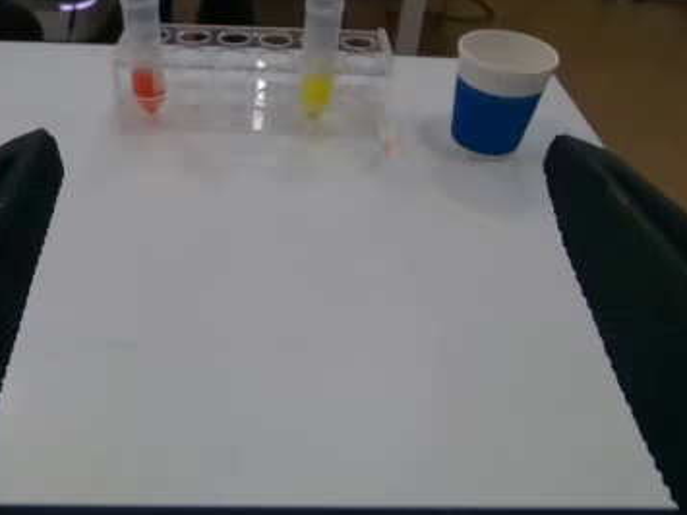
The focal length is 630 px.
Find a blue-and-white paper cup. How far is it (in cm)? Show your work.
Pixel: (507, 60)
Edge pixels: (500, 156), (510, 31)
Apparent size = √((510 − 500)² + (156 − 31)²) = 125 px
Physical size ≈ 10.5 cm
Distance from the camera = focal length × physical size ÷ apparent size = 630 × 10.5 ÷ 125 = 52.9 cm
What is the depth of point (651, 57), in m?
2.33
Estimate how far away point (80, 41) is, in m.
2.26
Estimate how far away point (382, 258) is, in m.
0.45
